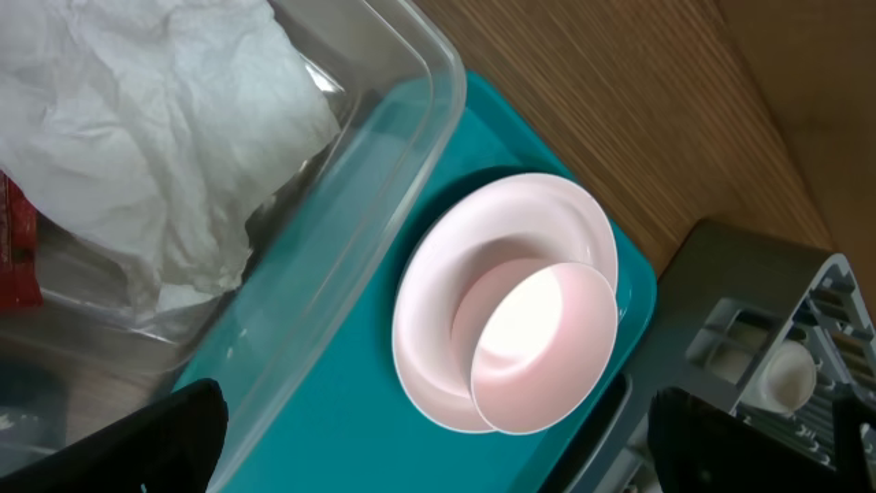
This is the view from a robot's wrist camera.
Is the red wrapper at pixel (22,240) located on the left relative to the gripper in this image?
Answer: yes
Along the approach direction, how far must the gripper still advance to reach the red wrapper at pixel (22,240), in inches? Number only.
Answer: 3.0
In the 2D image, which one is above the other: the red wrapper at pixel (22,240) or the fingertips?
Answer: the red wrapper at pixel (22,240)
